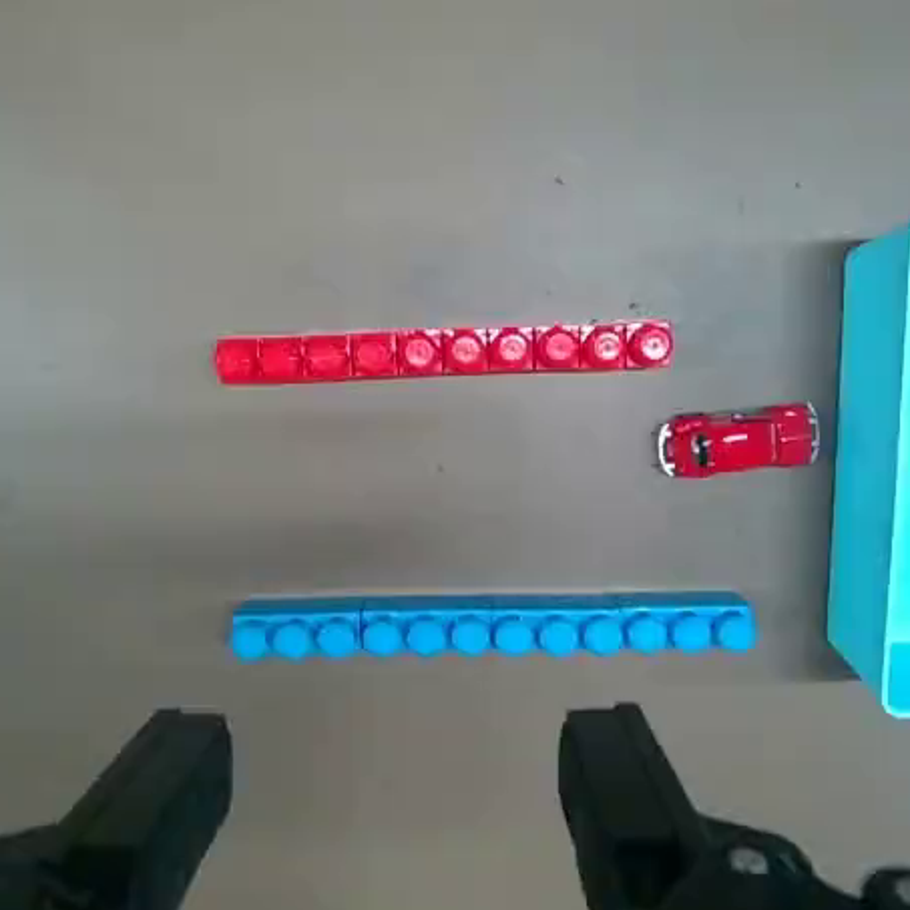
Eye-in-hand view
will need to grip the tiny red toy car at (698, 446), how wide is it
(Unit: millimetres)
~41 millimetres.
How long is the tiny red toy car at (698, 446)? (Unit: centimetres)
~11.1 centimetres.
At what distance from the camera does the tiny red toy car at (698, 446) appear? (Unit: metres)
~0.541 metres.
